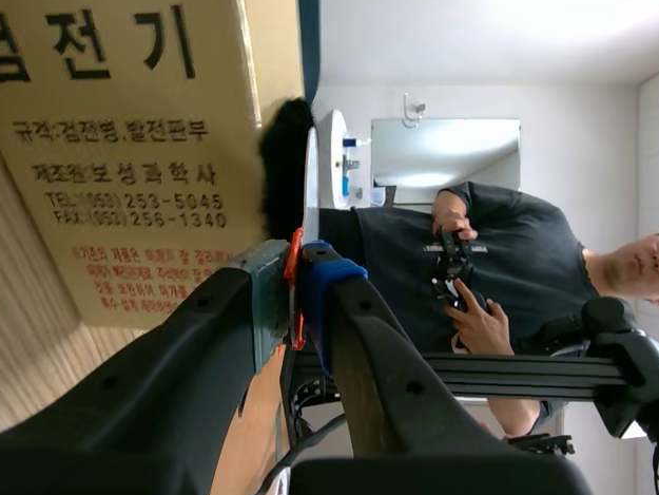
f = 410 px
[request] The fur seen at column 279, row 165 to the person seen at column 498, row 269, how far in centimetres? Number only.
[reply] 89.0
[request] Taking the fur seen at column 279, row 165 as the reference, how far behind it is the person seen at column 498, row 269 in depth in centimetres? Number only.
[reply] 78.5
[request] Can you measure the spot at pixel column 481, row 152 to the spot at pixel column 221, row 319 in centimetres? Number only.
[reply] 300.2
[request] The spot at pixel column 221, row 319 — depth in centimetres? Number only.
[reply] 8.5
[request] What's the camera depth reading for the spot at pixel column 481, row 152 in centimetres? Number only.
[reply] 281.2
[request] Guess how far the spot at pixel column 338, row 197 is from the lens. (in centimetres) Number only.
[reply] 258.8
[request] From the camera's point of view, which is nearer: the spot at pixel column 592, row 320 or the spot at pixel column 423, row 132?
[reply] spot at pixel column 592, row 320
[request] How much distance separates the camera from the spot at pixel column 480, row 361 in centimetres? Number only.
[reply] 79.1
